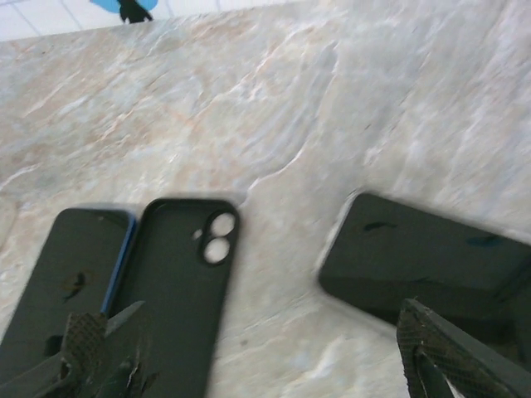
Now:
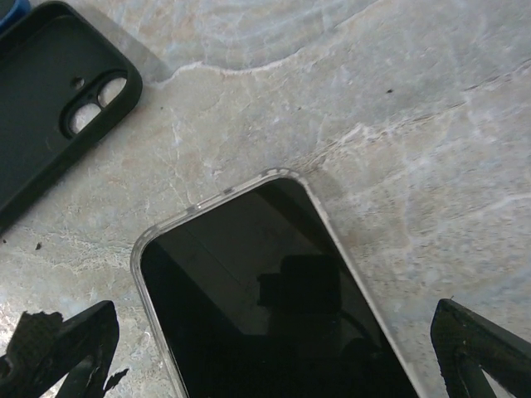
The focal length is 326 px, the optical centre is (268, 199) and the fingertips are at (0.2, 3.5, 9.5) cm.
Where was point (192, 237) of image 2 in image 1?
[339, 257]
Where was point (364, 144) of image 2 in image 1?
[379, 156]
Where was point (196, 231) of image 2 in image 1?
[338, 252]
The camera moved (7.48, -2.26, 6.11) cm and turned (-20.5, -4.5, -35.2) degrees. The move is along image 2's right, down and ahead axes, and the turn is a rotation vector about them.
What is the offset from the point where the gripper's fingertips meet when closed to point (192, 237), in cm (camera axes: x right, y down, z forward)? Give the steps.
Match in image 1: (339, 257)
Lens distortion: small
With the camera's turn undone = (339, 257) rotated by (20.5, 4.5, 35.2) degrees = (351, 185)
Parallax in x = 351 - 192 = 159 px
Pixels from centre = 351 - 268 = 83 px
Depth = (focal length × move right - pixels from centre × move ahead) / parallax = (326 × 7.48 - 83 × 6.11) / 159 = (2438.48 - 507.13) / 159 = 1931.35 / 159 = 12.1 cm
Right of the camera = (x - centre x) × depth / focal length = (192 - 268) × 12.1 / 326 = -2.8 cm
Down from the camera = (y - centre y) × depth / focal length = (237 - 199) × 12.1 / 326 = 1.4 cm
From the fingertips = (right, down, depth) - fingertips = (-2.8, 1.4, 12.1) - (0.2, 3.5, 9.5) = (-3.0, -2.1, 2.6) cm
If I closed now, would that point be between the fingertips? no
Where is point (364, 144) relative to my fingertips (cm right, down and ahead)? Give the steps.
Match in image 1: (379, 156)
Lens distortion: small
With the camera's turn undone = (379, 156) rotated by (20.5, 4.5, 35.2) degrees = (459, 124)
Parallax in x = 459 - 364 = 95 px
Pixels from centre = 459 - 268 = 191 px
Depth = (focal length × move right - pixels from centre × move ahead) / parallax = (326 × 7.48 - 191 × 6.11) / 95 = (2438.48 - 1167.01) / 95 = 1271.47 / 95 = 13.4 cm
Right of the camera = (x - centre x) × depth / focal length = (364 - 268) × 13.4 / 326 = 3.9 cm
Down from the camera = (y - centre y) × depth / focal length = (144 - 199) × 13.4 / 326 = -2.3 cm
From the fingertips = (right, down, depth) - fingertips = (3.9, -2.3, 13.4) - (0.2, 3.5, 9.5) = (3.7, -5.8, 3.9) cm
If I closed now, would that point be between the fingertips? no
